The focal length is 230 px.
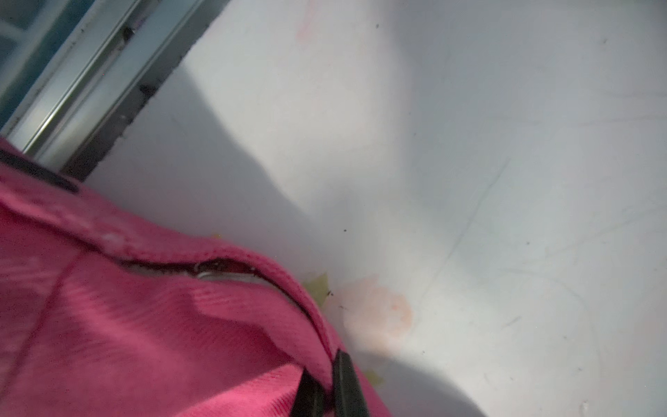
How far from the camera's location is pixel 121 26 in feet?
0.255

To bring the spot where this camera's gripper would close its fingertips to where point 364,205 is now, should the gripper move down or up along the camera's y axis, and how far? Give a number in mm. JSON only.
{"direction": "up", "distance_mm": 56}

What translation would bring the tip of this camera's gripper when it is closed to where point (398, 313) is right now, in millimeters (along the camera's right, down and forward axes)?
(31, -14, 4)

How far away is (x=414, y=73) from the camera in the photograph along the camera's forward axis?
0.264 ft

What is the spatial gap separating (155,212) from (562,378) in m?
0.192

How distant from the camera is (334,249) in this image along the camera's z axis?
9.3cm

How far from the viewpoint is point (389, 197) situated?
8.9cm

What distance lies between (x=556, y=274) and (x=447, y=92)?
85 mm

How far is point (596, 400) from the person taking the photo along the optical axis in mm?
113

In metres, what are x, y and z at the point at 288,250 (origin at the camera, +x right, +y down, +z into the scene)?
(-0.015, 0.011, 0.092)

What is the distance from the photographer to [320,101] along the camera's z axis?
81mm

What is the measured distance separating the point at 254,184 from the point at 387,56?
62mm

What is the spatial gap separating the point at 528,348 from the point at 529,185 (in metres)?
0.070

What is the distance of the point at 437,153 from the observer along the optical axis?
0.283 ft

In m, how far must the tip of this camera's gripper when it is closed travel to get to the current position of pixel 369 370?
0.025

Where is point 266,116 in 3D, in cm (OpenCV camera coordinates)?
(-2.1, -3.5, 8.2)

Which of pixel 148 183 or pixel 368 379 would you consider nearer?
pixel 148 183

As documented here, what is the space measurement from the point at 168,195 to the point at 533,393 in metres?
0.182

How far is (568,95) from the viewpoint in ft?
0.272

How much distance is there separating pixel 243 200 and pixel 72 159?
2.45 inches

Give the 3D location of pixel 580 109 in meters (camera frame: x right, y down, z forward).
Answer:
(0.092, -0.038, 0.084)

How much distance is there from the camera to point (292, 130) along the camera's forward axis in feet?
0.273

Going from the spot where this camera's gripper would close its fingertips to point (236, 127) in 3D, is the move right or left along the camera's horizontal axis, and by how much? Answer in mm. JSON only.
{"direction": "left", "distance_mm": 32}

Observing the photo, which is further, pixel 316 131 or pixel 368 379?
pixel 368 379
